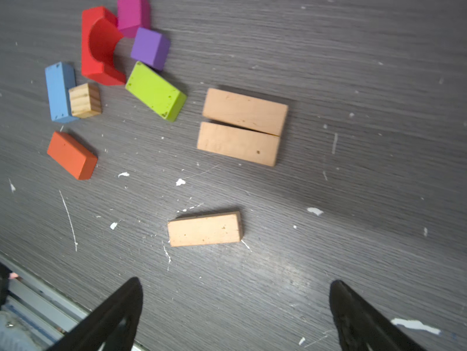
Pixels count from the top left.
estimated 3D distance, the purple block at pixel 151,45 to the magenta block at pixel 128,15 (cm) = 4.3
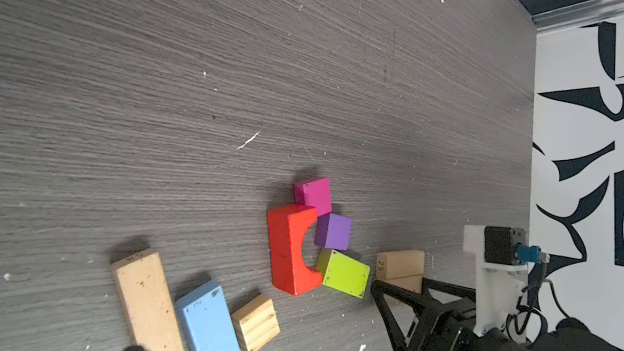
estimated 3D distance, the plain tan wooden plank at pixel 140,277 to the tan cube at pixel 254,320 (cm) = 9.3
